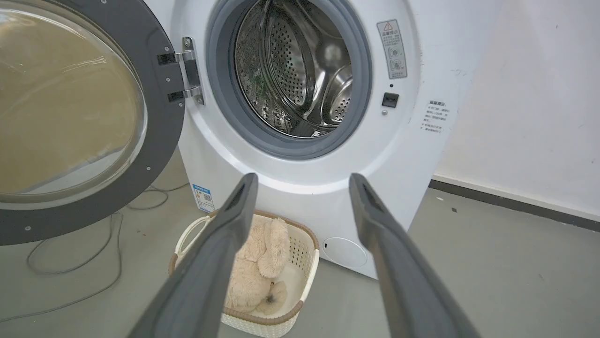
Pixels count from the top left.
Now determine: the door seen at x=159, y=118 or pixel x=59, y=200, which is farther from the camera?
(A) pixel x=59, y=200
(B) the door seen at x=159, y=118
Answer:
(B) the door seen at x=159, y=118
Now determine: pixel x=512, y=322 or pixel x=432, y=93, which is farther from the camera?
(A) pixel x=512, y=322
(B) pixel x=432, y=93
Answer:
(A) pixel x=512, y=322
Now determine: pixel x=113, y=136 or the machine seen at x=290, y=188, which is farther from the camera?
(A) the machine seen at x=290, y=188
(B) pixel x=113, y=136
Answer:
(A) the machine seen at x=290, y=188
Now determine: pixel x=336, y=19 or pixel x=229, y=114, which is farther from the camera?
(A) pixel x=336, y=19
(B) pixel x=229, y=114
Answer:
(B) pixel x=229, y=114
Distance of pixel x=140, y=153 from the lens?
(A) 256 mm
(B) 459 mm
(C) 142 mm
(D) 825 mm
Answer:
(B) 459 mm
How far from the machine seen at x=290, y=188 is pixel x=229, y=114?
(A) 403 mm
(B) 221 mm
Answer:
(B) 221 mm
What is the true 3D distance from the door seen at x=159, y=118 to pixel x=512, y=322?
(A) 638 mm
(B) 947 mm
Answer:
(B) 947 mm
